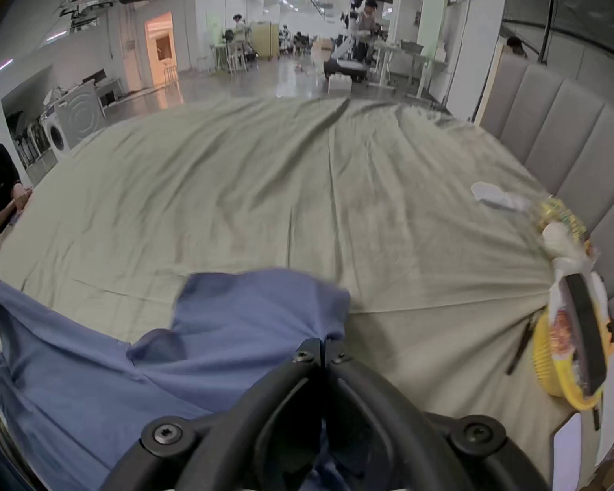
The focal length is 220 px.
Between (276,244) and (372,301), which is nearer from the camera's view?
(372,301)

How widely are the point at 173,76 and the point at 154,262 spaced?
7182 mm

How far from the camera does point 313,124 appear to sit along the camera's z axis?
1.615 feet

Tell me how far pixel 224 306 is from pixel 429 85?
14.134ft

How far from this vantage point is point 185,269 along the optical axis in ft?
0.798

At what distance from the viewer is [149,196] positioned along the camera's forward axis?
13.02 inches

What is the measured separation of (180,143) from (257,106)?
27.7cm

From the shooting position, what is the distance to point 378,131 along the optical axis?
482 millimetres

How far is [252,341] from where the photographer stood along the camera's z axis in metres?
0.164

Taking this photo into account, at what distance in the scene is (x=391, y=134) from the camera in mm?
477

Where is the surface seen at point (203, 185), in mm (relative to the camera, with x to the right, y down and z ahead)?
(-173, -99, 342)

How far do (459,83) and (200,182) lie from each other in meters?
3.153

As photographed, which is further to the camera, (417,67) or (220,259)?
(417,67)

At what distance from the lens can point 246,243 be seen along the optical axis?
26.8cm

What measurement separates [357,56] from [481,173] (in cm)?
381.4

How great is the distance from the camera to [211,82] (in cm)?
355.3

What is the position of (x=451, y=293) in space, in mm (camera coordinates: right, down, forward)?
(169, 57, 222)

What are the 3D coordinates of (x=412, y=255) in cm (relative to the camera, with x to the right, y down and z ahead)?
(13.1, 1.2, 25.8)

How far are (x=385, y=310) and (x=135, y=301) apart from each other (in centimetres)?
28.8

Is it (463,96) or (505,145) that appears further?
(463,96)

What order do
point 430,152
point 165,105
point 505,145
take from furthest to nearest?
1. point 165,105
2. point 505,145
3. point 430,152

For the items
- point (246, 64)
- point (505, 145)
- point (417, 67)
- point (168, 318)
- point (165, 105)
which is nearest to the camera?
point (168, 318)

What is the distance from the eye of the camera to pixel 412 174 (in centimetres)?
36.8
